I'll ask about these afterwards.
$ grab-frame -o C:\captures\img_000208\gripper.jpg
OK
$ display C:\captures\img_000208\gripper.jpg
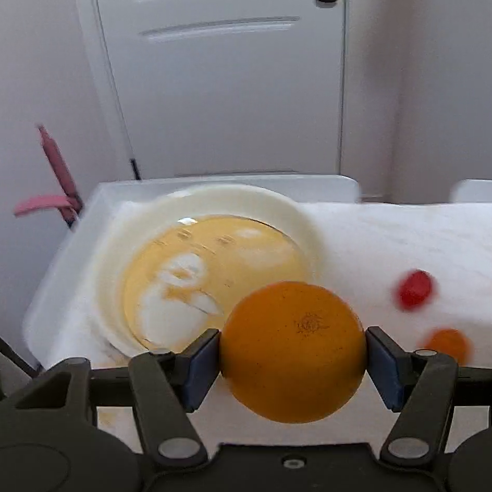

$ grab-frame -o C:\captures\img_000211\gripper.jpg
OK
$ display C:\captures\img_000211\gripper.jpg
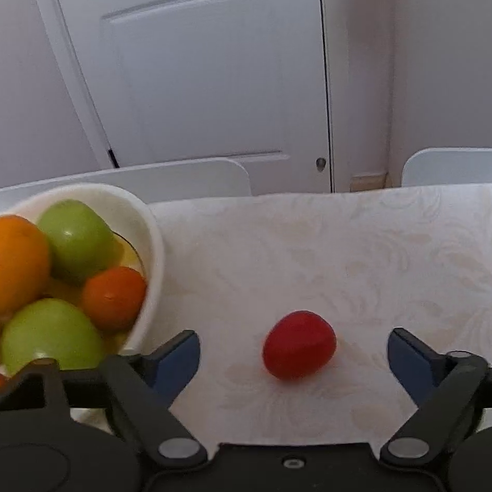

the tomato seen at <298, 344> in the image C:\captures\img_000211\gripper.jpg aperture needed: 1.4 inches
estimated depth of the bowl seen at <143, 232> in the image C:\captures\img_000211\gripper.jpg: 8.9 inches
